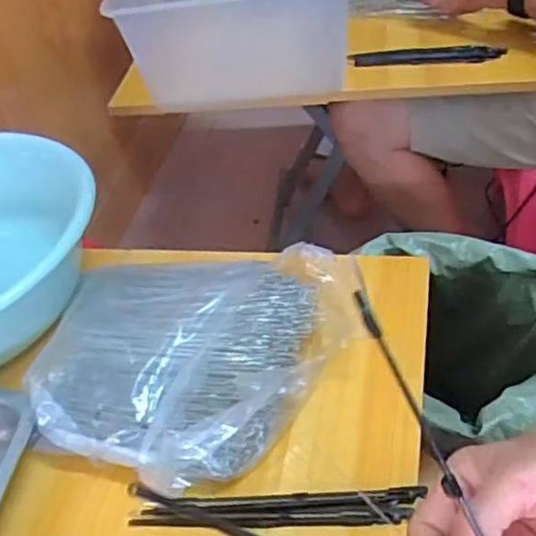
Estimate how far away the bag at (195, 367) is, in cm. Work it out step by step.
Opposite edges: (52, 333), (361, 333)
Real span ≈ 24.7 cm
Span in the image = 361 − 52 = 309 px
Focal length ≈ 660 px
Distance from the camera = focal length × real span / span in the image = 660 × 24.7 / 309 = 52.8 cm
